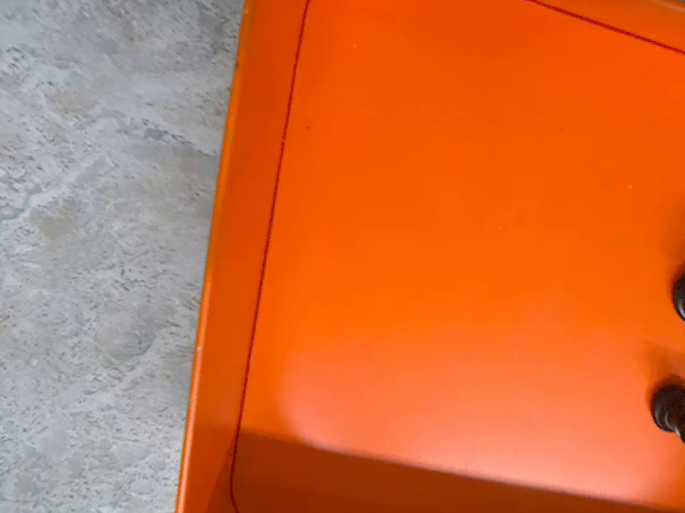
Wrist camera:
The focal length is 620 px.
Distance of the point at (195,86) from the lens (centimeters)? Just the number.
20
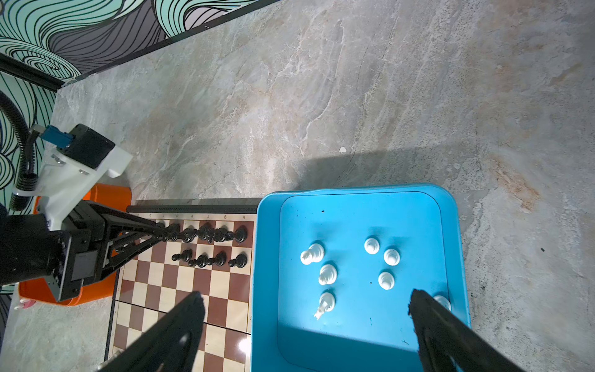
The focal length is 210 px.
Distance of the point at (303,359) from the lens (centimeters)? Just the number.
24
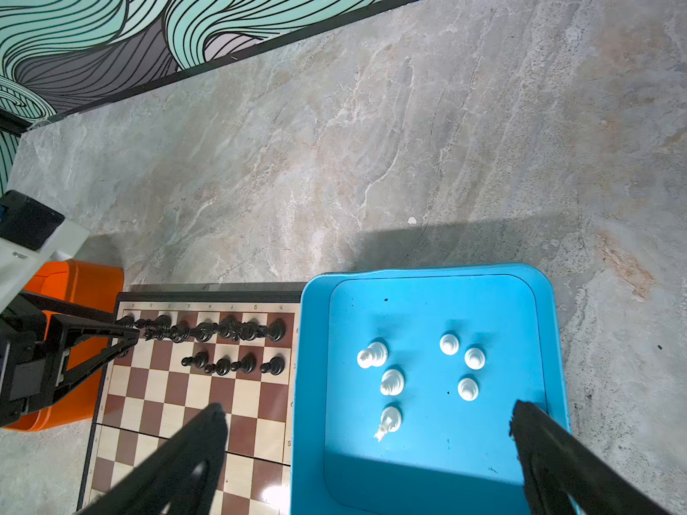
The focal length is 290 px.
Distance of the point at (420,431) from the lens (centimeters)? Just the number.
24
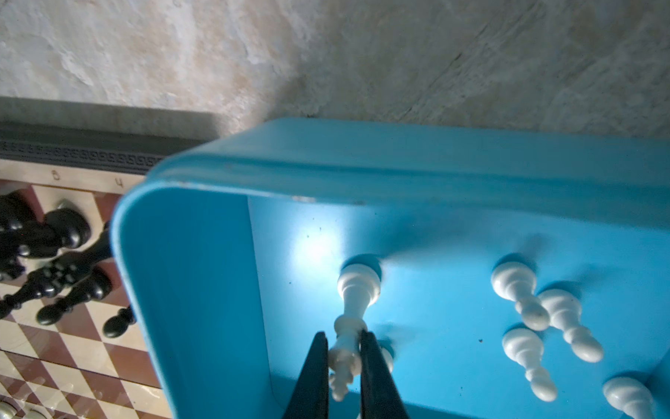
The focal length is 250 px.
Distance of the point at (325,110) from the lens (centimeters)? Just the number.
9
